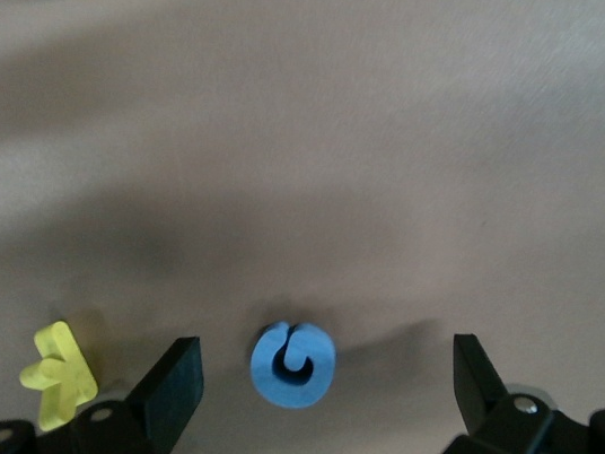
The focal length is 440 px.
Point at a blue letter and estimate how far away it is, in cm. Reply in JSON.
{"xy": [292, 365], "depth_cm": 16.3}
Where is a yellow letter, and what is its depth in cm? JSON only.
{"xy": [62, 374], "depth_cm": 16.1}
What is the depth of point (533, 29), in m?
0.16
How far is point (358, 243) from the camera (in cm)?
16.6
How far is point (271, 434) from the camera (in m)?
0.17
